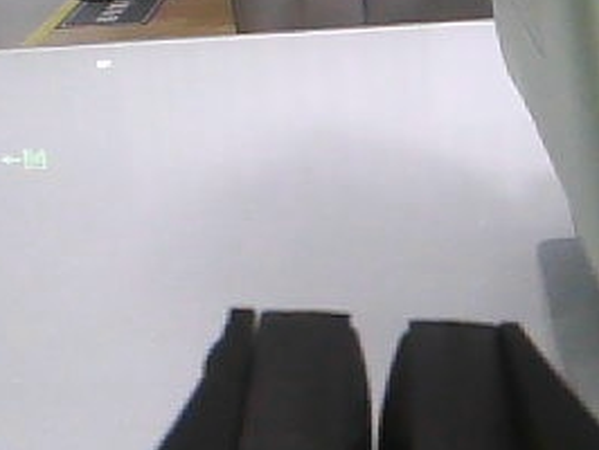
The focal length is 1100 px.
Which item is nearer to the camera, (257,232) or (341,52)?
(257,232)

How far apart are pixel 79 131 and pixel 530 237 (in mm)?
327

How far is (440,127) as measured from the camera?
27.01 inches

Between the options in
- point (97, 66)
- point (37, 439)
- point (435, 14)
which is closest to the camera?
point (37, 439)

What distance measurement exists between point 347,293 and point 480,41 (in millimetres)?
380

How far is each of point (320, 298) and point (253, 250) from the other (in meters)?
0.06

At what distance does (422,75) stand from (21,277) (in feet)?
1.11

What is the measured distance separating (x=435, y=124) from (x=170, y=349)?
273mm

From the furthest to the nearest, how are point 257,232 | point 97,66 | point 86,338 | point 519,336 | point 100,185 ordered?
point 97,66, point 100,185, point 257,232, point 86,338, point 519,336

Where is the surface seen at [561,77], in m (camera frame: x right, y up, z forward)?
(0.078, 0.044, 0.323)

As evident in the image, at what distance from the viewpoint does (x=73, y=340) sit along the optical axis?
0.50 meters

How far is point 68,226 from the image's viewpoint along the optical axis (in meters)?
0.61

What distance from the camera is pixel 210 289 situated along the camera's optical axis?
1.745ft

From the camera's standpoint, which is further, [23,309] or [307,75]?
[307,75]

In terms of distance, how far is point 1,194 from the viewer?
65.3cm

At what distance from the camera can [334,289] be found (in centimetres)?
52.1

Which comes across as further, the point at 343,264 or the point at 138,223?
the point at 138,223

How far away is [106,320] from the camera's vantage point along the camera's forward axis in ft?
1.69

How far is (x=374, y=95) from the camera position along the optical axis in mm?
748

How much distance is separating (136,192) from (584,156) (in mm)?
365

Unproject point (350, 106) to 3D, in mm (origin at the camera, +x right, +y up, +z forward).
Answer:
(34, 79, 731)

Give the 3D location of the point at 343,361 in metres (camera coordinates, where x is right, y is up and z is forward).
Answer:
(0.004, -0.013, 0.105)

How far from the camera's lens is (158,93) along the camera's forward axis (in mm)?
789
